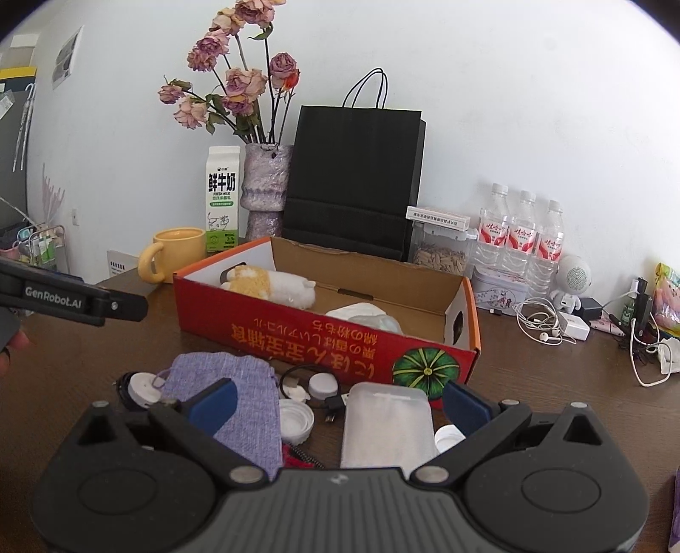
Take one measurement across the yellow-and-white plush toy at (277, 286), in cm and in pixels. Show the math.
Physical size ≈ 11.9 cm
Endpoints: (227, 274), (315, 296)
Size in pixels = √((315 − 227)² + (296 − 274)²) = 91 px
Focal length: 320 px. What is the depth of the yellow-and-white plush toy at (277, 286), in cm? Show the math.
Depth = focal length × physical size ÷ size in pixels = 320 × 11.9 ÷ 91 = 41.8 cm
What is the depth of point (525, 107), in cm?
47.0
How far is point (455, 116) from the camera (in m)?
0.54
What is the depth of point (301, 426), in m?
0.22
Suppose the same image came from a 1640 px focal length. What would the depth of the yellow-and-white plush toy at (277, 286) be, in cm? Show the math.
Depth = focal length × physical size ÷ size in pixels = 1640 × 11.9 ÷ 91 = 214.5 cm
